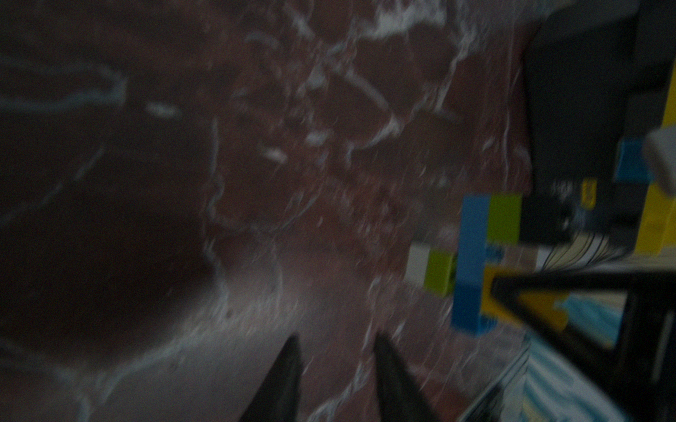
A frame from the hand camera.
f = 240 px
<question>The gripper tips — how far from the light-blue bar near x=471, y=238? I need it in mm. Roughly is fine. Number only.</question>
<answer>138</answer>
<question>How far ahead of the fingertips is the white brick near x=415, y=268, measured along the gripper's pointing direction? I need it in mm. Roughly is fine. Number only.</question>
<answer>101</answer>
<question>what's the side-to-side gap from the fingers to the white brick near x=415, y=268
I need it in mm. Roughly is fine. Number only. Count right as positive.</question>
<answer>70</answer>
